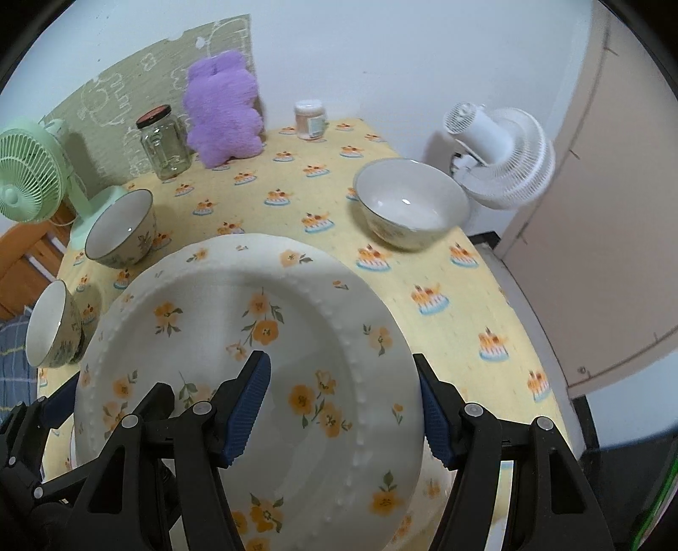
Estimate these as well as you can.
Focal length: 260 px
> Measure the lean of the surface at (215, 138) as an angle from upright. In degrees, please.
14 degrees
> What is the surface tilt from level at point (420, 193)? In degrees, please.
55 degrees
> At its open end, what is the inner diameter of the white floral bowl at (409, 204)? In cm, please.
11.6 cm
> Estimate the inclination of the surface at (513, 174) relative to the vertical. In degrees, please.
29 degrees
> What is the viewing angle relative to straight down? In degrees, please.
33 degrees
